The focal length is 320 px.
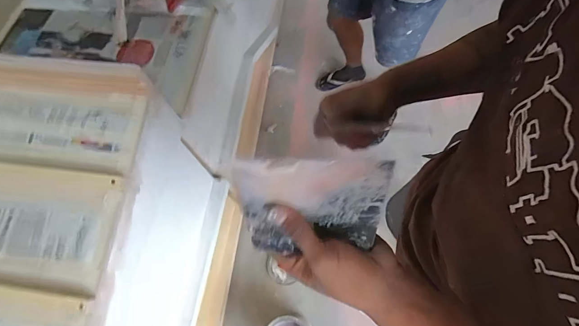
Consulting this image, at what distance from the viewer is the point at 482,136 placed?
0.36 metres

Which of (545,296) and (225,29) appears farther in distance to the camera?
(225,29)

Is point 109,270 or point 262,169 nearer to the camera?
point 262,169

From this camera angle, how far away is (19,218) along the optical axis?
1.979 ft

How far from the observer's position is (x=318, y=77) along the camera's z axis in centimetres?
172.4

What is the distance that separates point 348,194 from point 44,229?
1.863ft

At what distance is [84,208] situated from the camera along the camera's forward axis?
1.937 ft

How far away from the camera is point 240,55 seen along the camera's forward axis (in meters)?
1.64

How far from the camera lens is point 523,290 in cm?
26.2

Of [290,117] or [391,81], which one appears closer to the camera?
[391,81]

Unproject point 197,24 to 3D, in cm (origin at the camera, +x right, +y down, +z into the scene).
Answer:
(-24.8, -37.5, 87.9)

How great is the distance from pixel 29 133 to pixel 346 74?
1.32 m

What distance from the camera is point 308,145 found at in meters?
1.61

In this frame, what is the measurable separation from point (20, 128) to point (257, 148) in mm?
983

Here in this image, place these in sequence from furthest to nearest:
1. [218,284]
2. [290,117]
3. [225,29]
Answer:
[290,117]
[225,29]
[218,284]

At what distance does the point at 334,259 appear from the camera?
0.941 feet

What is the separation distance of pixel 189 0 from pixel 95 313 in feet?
2.54

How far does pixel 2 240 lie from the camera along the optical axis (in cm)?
59.9

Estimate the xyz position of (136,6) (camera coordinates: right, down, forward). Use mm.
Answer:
(-409, -421, 879)

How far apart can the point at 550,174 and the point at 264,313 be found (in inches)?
53.20

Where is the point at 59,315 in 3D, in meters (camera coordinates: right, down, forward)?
(-0.368, 0.245, 0.556)

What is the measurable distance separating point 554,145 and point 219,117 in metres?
1.28

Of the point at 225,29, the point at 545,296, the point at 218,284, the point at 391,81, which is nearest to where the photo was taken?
the point at 545,296
